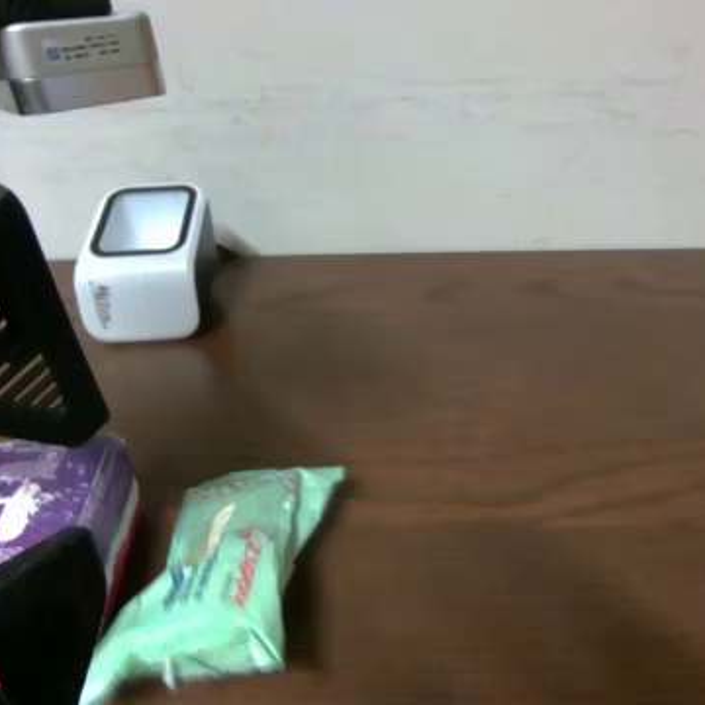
To bring the camera into contact with one of the white rounded barcode scanner or the pale teal soft pouch, which needs less travel?
Answer:
the pale teal soft pouch
Looking through the wrist camera, on which side of the gripper would you not find the pale teal soft pouch: right or left?
Answer:
right
